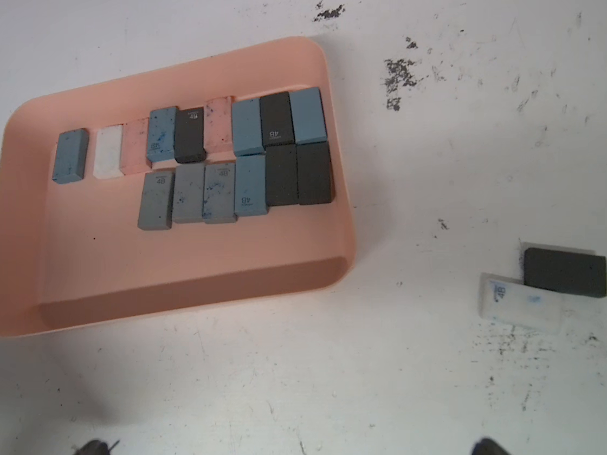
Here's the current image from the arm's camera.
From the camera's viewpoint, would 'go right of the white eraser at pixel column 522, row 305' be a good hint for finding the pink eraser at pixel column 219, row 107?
No.
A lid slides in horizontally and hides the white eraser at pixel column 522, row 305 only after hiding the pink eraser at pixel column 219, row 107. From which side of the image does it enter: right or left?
Left.
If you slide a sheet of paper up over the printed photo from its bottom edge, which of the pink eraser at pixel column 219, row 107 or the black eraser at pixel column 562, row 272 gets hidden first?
The black eraser.
